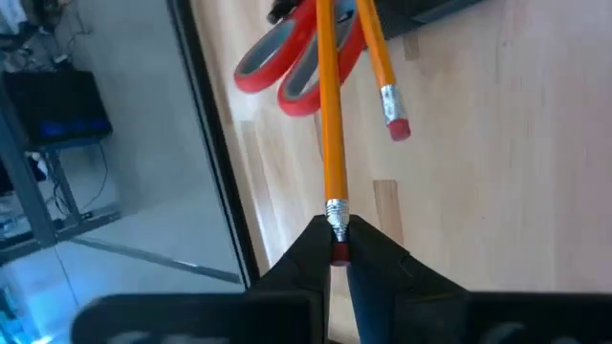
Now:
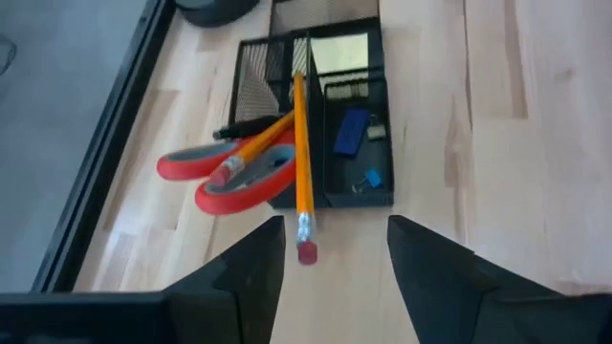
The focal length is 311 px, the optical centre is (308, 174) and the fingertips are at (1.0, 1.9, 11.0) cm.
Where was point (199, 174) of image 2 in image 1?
[274, 77]
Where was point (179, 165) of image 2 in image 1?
[252, 77]
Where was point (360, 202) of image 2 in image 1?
[454, 7]
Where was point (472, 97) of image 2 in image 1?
out of view
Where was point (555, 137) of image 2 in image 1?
out of view
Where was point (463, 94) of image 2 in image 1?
out of view
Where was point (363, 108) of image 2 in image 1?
out of view
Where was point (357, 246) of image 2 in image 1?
[463, 57]
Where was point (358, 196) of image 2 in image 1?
[451, 1]
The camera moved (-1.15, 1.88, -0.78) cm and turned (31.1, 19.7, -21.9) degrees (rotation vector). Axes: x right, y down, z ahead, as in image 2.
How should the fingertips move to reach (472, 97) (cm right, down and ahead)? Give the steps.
Match in image 1: out of view, so can't triangulate
Depth ≈ 27.6 cm
Right of the camera ≈ 14.7 cm
Down from the camera ≈ -6.9 cm
Offset = (right, down, depth) - fingertips = (14.7, -6.9, 27.6) - (1.0, 1.9, 11.0) = (13.7, -8.8, 16.6) cm
Between the fingers? no
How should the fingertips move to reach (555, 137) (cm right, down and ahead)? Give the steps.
Match in image 1: out of view, so can't triangulate
Depth ≈ 24.6 cm
Right of the camera ≈ 19.8 cm
Down from the camera ≈ -3.0 cm
Offset = (right, down, depth) - fingertips = (19.8, -3.0, 24.6) - (1.0, 1.9, 11.0) = (18.8, -4.9, 13.6) cm
Between the fingers? no
